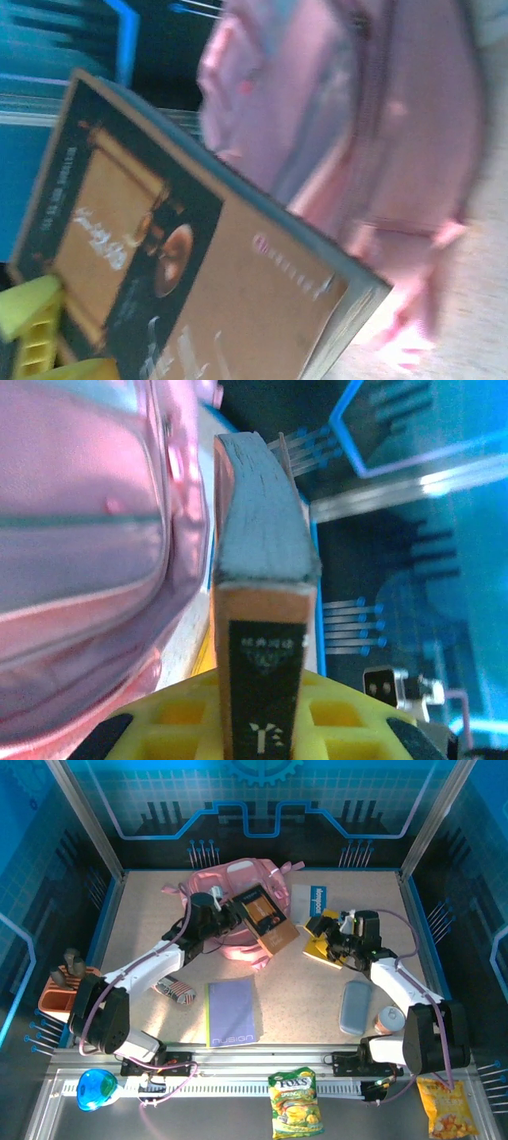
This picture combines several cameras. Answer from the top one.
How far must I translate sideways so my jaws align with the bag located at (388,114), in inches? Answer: 1.6 in right.
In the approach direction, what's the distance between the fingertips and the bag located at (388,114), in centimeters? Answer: 15.0 cm.
